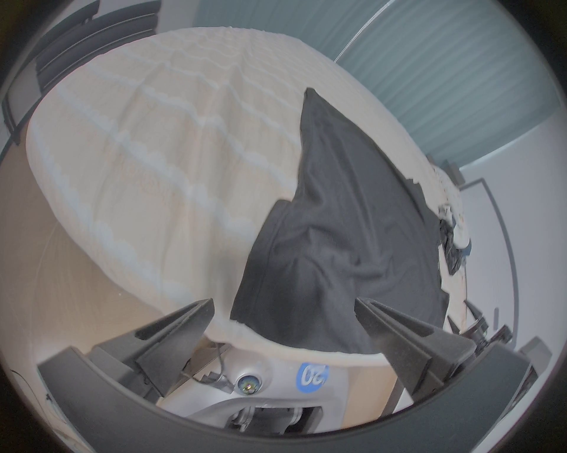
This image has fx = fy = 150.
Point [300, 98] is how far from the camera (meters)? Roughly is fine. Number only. 0.25
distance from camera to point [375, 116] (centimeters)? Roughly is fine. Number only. 49
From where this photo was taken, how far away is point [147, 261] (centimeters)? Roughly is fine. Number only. 9
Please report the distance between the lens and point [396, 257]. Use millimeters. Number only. 229
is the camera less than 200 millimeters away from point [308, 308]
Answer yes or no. yes
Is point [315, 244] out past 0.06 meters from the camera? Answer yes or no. yes
